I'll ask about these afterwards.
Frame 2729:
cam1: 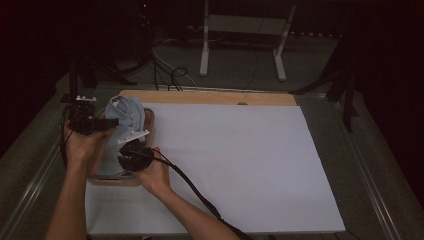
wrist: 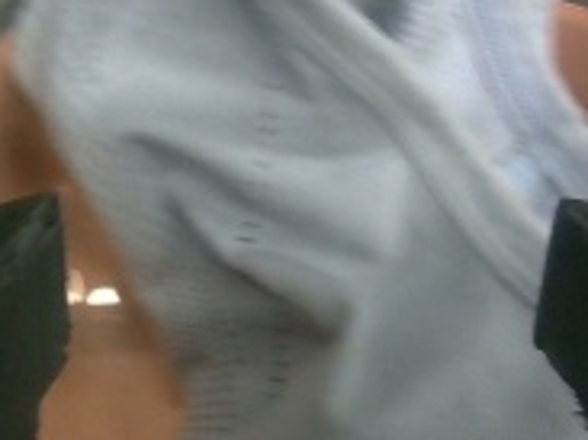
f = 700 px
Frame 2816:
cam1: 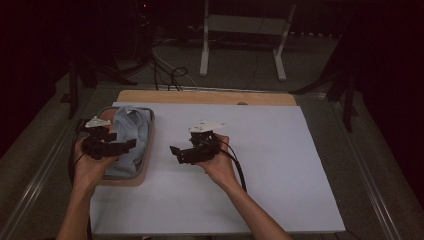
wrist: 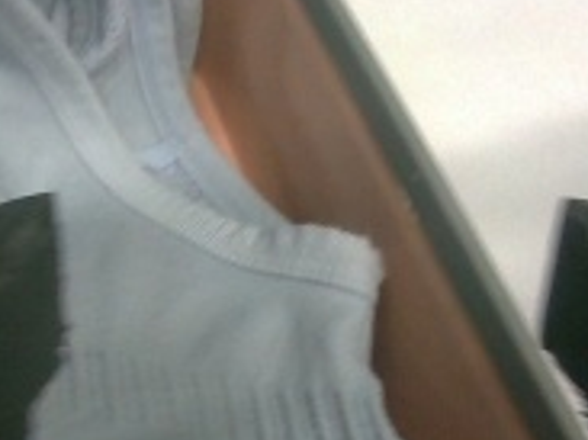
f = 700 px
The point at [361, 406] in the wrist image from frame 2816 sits 15.0 cm from the camera.
